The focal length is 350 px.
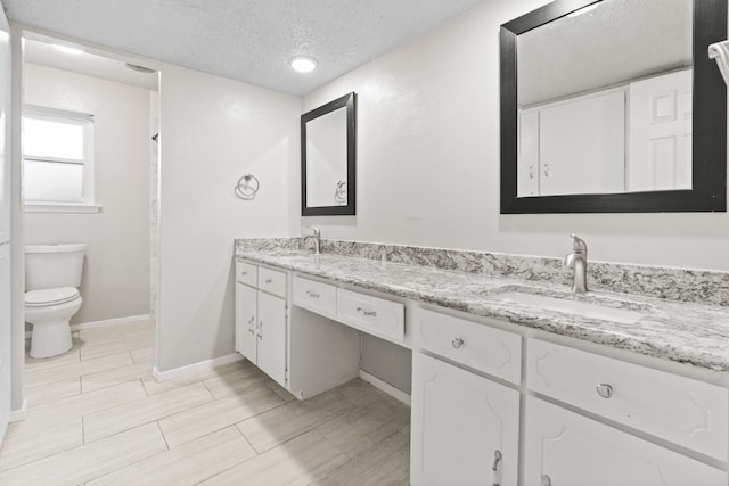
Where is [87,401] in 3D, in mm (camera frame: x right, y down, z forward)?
(-1614, 921, 2037)

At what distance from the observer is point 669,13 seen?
3.80ft

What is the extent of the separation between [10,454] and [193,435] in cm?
76

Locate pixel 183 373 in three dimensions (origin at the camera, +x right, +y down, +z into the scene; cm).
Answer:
(-124, 90, 240)

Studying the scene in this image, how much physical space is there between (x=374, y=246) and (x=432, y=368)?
1118mm

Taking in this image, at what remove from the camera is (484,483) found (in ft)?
3.42

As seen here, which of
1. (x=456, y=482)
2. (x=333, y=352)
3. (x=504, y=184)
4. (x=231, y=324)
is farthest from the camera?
(x=231, y=324)

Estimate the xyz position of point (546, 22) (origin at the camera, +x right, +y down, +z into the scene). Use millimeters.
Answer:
(742, -902, 1430)

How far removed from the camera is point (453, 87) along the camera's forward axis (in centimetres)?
178

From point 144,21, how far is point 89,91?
1909 millimetres

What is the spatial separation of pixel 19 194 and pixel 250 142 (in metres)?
1.34

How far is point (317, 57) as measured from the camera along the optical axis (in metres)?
2.20

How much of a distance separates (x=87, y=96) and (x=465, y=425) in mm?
3975

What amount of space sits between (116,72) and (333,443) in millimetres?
3440

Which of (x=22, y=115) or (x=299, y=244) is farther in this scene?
(x=299, y=244)

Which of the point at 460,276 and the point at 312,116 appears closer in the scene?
the point at 460,276

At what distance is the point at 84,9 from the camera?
5.70 feet

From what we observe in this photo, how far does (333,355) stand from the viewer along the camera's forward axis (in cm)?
222

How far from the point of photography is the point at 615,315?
3.72 ft

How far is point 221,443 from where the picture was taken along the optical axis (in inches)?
66.4

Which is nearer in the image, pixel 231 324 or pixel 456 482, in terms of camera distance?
pixel 456 482

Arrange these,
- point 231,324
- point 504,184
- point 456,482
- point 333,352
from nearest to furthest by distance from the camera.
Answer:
point 456,482 → point 504,184 → point 333,352 → point 231,324

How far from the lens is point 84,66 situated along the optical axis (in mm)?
2943
